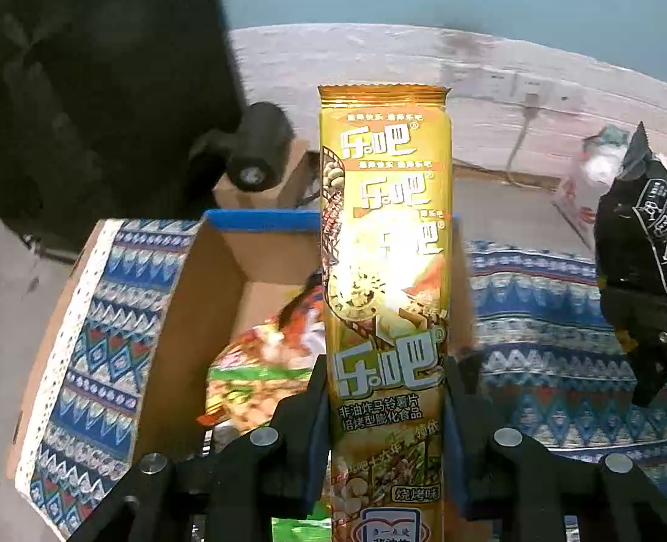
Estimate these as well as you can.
Give a pixel on a tall gold snack pack, and its distance along the optical axis in cm.
column 385, row 284, 9.8 cm

Measure how far point column 372, row 57 and point column 541, row 136 are from each other. Give it in cm. Digits only.
46.7

Depth estimate for point column 664, row 137, please. Give it in cm. Digits only.
63.7

Where in the image do you see the black snack bag, and how far from the camera (in cm)?
column 651, row 236, 12.3 cm

